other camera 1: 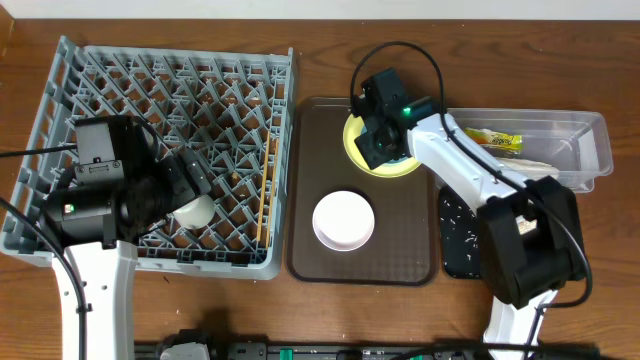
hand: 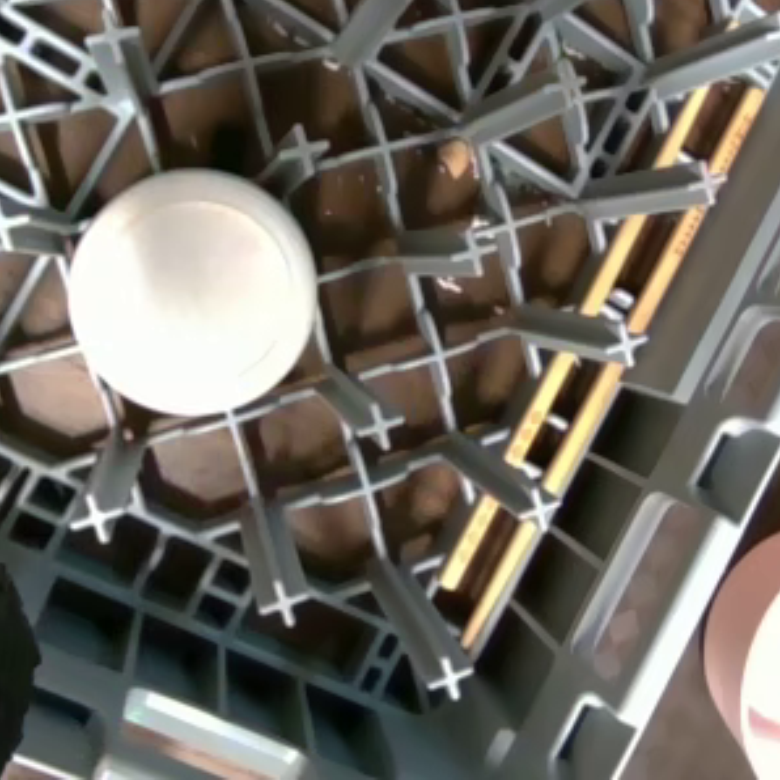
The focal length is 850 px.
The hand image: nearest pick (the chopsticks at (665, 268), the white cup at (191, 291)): The white cup
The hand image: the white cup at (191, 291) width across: 57mm
